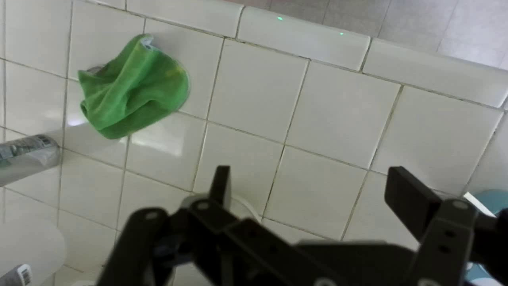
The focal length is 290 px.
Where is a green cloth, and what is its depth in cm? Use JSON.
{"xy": [133, 89], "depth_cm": 40.0}
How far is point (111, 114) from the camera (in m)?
0.39
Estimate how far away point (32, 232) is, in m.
0.52
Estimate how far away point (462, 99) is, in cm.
33.1
